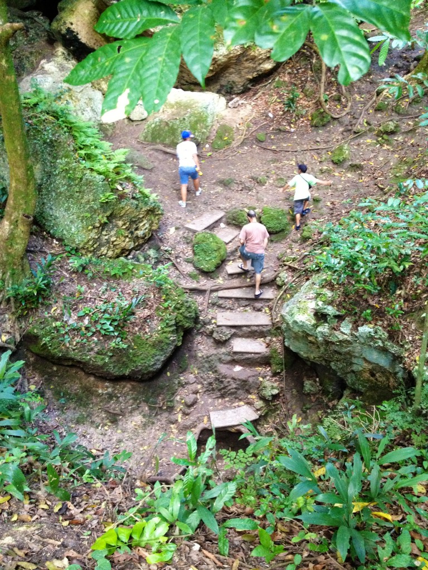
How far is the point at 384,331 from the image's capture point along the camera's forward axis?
470 cm

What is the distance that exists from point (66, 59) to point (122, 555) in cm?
929

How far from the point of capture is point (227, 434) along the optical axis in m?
5.82

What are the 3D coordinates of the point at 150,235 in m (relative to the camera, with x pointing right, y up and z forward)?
(-1.12, 0.87, 6.98)

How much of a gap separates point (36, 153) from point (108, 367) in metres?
3.51

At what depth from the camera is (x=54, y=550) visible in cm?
265

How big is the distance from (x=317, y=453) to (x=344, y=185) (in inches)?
224

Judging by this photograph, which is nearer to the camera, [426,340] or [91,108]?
[426,340]

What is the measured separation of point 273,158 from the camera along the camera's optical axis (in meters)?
8.90

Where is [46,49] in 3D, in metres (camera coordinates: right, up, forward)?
(-3.62, 5.10, 8.58)

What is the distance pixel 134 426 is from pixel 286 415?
7.31 feet

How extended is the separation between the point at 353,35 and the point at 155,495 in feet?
11.2

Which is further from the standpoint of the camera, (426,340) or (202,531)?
(426,340)

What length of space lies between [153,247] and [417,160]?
16.4 ft

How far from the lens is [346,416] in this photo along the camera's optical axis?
440cm

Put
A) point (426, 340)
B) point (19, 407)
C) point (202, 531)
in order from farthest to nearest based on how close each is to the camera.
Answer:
1. point (19, 407)
2. point (426, 340)
3. point (202, 531)

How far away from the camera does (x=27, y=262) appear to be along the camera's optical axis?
18.7 ft

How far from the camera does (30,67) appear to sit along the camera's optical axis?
8391 millimetres

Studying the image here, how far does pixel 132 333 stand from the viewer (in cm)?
577

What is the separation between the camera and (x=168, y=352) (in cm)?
596

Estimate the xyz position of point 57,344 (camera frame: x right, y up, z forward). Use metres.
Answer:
(-2.17, -0.82, 5.51)

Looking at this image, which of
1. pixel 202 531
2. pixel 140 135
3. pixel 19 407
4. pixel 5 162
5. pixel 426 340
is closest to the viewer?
pixel 202 531

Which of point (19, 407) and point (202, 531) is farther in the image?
point (19, 407)
